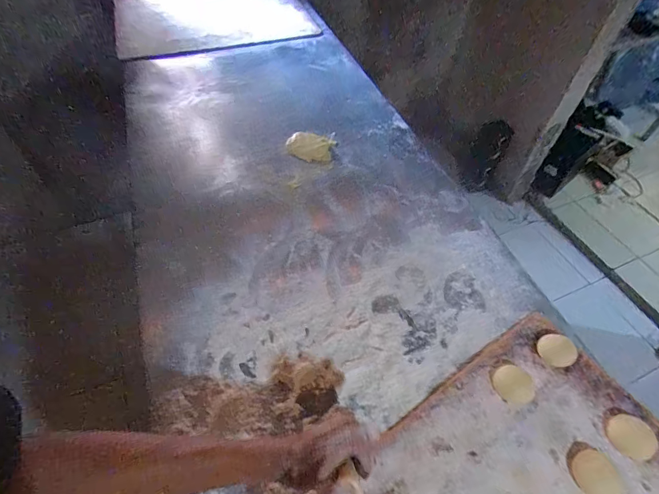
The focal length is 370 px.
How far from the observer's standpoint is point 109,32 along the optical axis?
136.4cm

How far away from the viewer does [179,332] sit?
568 mm

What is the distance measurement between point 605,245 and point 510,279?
1.698 metres

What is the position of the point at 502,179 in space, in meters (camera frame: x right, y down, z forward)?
(0.898, -0.349, 1.945)

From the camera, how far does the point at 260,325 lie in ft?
1.894

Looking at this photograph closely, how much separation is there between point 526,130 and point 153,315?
1.849 meters

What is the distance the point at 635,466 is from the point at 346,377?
0.379m

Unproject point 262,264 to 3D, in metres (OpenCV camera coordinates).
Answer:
(-0.115, 0.030, 0.646)

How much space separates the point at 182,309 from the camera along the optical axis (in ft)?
1.950

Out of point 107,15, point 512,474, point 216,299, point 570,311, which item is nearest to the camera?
point 512,474

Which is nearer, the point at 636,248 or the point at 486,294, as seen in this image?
the point at 486,294

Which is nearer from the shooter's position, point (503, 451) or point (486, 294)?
point (503, 451)

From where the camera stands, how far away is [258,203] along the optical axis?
29.55 inches

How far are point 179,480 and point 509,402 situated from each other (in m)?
0.421

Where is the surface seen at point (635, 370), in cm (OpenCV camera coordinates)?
(126.8, 51.3, 155.1)

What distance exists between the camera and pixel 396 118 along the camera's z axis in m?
0.933

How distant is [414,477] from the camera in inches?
18.02

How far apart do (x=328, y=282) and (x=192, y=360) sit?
0.241 metres

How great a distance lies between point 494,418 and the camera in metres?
0.502

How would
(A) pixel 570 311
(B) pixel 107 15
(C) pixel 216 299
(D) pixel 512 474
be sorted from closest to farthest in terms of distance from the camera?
(D) pixel 512 474, (C) pixel 216 299, (B) pixel 107 15, (A) pixel 570 311

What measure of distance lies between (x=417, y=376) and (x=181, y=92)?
92.3 centimetres

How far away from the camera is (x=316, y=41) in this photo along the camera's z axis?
1.190m

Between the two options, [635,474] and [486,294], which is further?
[486,294]
